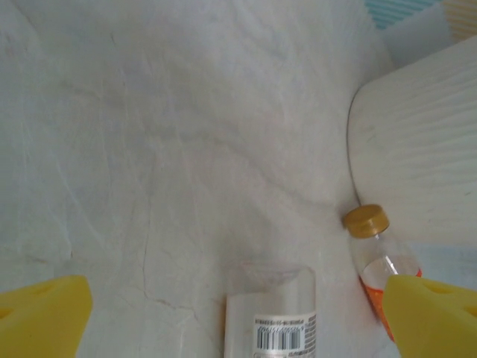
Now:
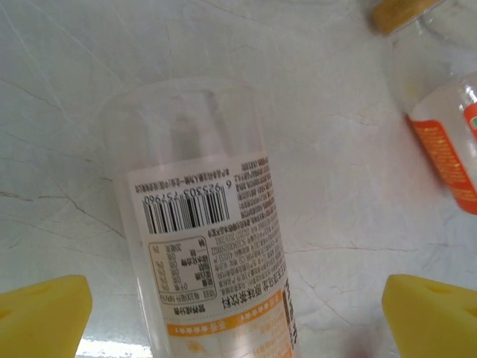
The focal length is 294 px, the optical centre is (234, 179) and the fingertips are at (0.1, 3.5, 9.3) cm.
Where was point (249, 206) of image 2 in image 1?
[308, 341]
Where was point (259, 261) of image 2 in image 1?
out of view
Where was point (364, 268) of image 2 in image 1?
out of view
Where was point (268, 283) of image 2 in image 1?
out of view
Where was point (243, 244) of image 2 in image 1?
out of view
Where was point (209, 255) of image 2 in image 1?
out of view
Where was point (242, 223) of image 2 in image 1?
[304, 351]
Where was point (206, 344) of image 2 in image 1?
out of view
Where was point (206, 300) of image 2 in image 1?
out of view
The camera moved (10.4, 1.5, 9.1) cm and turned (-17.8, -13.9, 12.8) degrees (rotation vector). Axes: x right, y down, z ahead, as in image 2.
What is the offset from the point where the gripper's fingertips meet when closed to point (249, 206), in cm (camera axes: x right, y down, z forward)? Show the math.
Match in image 1: (308, 341)
Lens distortion: small
Without the rotation = (308, 341) rotated by (17.8, 13.9, -12.8) degrees = (403, 220)
Parallax in x = 403 − 249 = 154 px
Pixels from centre = 403 − 234 = 169 px
Depth = (focal length × move right − pixels from centre × move ahead) / parallax = (294 × 10.4 − 169 × 9.1) / 154 = (3057.6 − 1537.9) / 154 = 1519.7 / 154 = 9.9 cm
Right of the camera = (x − centre x) × depth / focal length = (249 − 234) × 9.9 / 294 = 0.5 cm
Down from the camera = (y − centre y) × depth / focal length = (206 − 179) × 9.9 / 294 = 0.9 cm
From the fingertips = (right, down, depth) − fingertips = (0.5, 0.9, 9.9) − (0.1, 3.5, 9.3) = (0.4, -2.6, 0.6) cm
Between the fingers? no
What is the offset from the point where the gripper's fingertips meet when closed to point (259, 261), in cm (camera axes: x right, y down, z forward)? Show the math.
Match in image 1: out of view, so can't triangulate
Estimated depth ≈ 9.4 cm
Right of the camera = (x − centre x) × depth / focal length = (259 − 234) × 9.4 / 294 = 0.8 cm
Down from the camera = (y − centre y) × depth / focal length = (261 − 179) × 9.4 / 294 = 2.6 cm
From the fingertips = (right, down, depth) − fingertips = (0.8, 2.6, 9.4) − (0.1, 3.5, 9.3) = (0.7, -0.9, 0.1) cm
Between the fingers? maybe
